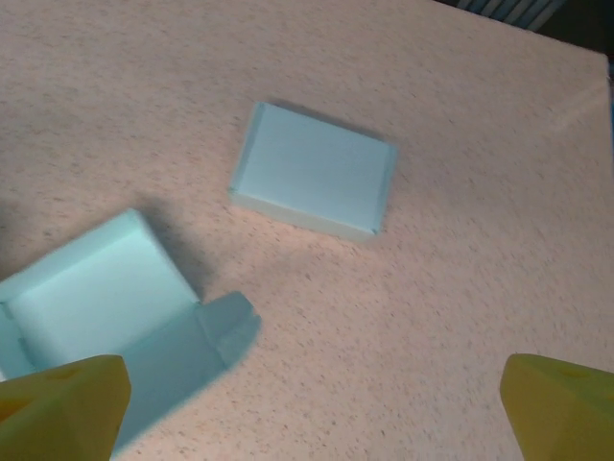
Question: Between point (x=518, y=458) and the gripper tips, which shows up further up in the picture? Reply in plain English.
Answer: The gripper tips are further up in the picture.

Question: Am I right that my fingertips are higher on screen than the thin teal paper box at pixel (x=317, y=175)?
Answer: No.

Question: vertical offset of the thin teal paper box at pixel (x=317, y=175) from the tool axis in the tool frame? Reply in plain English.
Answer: The gripper should go 1.6 inches down.

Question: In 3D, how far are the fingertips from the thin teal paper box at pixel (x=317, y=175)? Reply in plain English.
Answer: approx 11.7 inches

